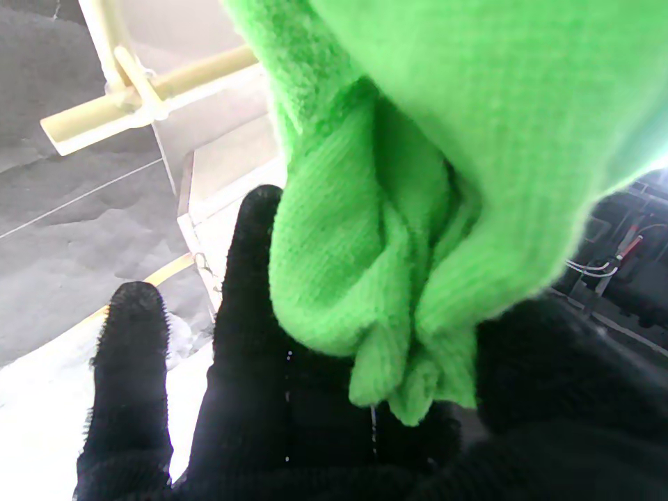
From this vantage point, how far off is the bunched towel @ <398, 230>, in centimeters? 7.1 cm, roughly.
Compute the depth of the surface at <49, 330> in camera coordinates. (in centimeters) About 41.1 cm.
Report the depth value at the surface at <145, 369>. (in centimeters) 10.1 cm, roughly.
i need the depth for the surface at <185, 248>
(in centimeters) Depth: 50.5 cm.
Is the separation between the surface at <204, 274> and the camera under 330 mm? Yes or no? No
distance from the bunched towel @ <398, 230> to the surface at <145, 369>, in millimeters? Estimated: 79 mm.
